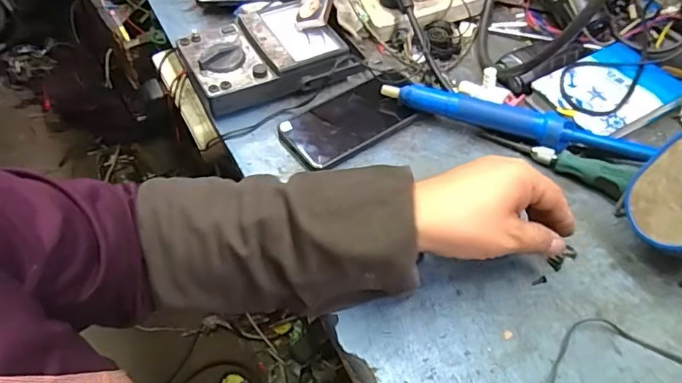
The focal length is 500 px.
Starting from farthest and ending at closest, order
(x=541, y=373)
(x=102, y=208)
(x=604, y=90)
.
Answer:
1. (x=604, y=90)
2. (x=541, y=373)
3. (x=102, y=208)

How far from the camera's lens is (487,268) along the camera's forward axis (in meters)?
0.440

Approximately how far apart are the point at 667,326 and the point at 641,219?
8.8 cm

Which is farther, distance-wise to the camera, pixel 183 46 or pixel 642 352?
pixel 183 46

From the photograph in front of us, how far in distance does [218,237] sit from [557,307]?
0.920ft

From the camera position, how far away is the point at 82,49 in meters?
1.582

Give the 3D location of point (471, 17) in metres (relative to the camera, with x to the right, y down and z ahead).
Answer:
(0.168, -0.225, 0.649)

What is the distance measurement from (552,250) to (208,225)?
0.267 m

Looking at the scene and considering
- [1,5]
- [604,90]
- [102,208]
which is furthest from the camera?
[1,5]

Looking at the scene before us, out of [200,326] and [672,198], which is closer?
[672,198]

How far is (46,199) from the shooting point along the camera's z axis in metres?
0.310

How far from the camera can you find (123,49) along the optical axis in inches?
30.45

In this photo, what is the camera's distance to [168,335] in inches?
48.36

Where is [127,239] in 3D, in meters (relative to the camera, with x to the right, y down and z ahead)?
(-0.153, 0.035, 0.361)

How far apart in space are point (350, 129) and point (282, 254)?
206 millimetres

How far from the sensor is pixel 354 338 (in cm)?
39.6

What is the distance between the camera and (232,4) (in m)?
0.656

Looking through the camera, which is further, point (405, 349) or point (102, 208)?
point (405, 349)

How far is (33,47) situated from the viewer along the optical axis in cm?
177.0

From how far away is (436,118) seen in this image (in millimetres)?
542

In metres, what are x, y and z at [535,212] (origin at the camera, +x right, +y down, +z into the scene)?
(0.152, 0.017, 0.395)

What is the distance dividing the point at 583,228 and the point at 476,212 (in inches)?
6.52

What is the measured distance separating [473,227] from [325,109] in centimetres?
24.8
